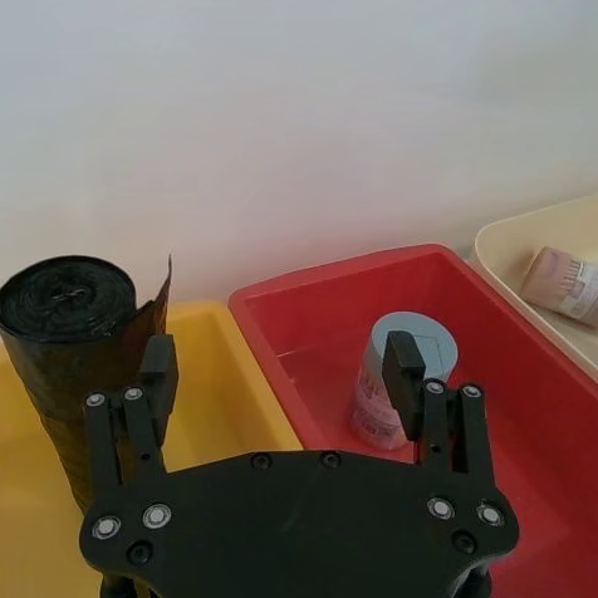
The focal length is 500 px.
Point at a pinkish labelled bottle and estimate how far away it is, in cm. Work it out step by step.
Location: (583, 288)
Edges: (572, 319), (594, 264)
Apparent size = √((594 - 572)² + (319 - 264)²) = 59 px
Physical size ≈ 5.2 cm
Distance from the camera = focal length × physical size / apparent size = 500 × 5.2 / 59 = 44.1 cm
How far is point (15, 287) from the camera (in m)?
0.171
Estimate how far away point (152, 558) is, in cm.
10.0
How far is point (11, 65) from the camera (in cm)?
22.4
